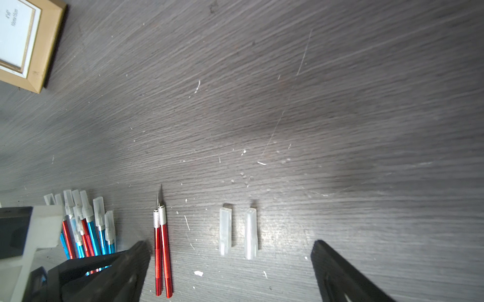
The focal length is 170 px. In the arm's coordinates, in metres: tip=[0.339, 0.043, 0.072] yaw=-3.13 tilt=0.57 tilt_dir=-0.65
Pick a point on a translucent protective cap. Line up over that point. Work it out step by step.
Translucent protective cap: at (98, 201)
Going straight down, the gripper lands at: (266, 205)
Gap right in the picture ≈ -0.267 m
Gap up in the picture ≈ -0.045 m (measured in the arm's xy plane; from this camera angle, the point appears above the landing spot)
Picture right, in the arm's axes = (cos(yaw), sin(yaw)) = (cos(-3.13), sin(-3.13)) = (-1.000, -0.012)
Picture up, in the arm's axes = (-sin(yaw), cos(yaw)) = (0.012, -1.000)
Move = gap right · picture right + gap up · picture up = -0.267 · (-1.000, -0.012) + (-0.045) · (0.012, -1.000) = (0.266, 0.048) m
New position = tip + move = (0.339, 0.043) + (0.266, 0.048) = (0.605, 0.091) m
Distance to move = √(0.266² + 0.048²) = 0.270 m
Already lined up (within 0.02 m)? 0.270 ≥ 0.02, so no
